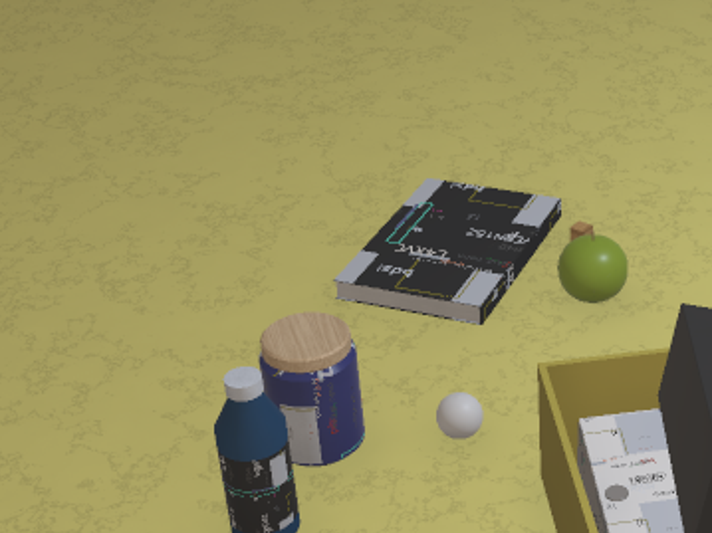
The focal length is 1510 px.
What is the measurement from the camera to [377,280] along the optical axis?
1585 millimetres

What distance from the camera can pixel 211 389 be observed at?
1.481 meters

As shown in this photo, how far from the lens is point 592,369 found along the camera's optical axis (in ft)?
4.124

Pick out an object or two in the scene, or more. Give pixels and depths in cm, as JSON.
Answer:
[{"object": "jar", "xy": [314, 385], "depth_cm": 130.9}, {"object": "ball", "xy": [459, 415], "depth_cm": 134.8}, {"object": "book", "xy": [451, 250], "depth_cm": 162.5}]

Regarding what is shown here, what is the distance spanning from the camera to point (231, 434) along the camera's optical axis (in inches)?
48.07

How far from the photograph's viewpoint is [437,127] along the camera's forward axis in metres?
1.945

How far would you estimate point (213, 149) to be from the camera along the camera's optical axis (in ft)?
6.360

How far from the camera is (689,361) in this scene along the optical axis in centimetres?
110.0

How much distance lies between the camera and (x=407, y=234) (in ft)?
5.456

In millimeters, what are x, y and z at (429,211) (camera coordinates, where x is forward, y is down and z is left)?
(1706, -63, -83)
